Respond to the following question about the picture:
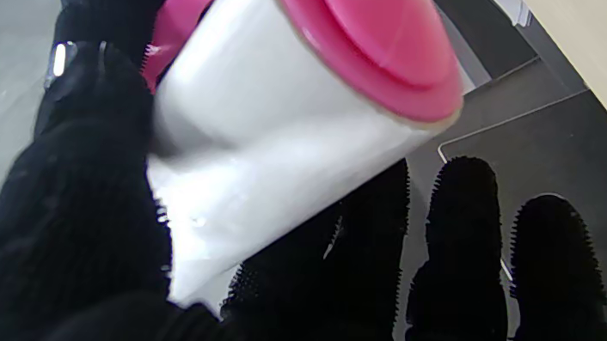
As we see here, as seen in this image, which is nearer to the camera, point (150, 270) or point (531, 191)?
point (150, 270)

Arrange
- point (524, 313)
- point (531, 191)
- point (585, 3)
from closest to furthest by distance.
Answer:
point (524, 313)
point (585, 3)
point (531, 191)

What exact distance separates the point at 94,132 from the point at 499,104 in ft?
1.795

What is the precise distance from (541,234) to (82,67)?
106 mm

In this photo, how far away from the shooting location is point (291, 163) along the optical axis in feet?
0.287

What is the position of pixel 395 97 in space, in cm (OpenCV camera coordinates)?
(1.5, -1.2, 7.4)

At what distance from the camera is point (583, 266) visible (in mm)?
106

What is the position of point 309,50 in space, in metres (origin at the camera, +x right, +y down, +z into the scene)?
(0.001, -0.019, 0.072)

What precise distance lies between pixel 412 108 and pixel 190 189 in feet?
0.164

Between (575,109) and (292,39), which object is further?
(575,109)

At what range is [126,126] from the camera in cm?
8.0

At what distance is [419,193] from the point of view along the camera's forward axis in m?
0.529

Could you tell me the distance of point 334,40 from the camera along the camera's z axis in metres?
0.072

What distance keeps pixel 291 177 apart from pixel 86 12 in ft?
0.250

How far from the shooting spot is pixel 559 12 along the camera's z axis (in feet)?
1.376

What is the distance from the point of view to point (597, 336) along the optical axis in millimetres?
99

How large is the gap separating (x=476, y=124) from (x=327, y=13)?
0.514 m

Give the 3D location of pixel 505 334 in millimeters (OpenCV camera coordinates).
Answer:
(46, 37, 111)

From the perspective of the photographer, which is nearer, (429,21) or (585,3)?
(429,21)

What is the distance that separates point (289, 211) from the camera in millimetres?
97

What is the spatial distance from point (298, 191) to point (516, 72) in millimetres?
548

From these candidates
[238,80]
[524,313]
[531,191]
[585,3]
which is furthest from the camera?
[531,191]

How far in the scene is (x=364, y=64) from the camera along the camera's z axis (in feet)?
0.241
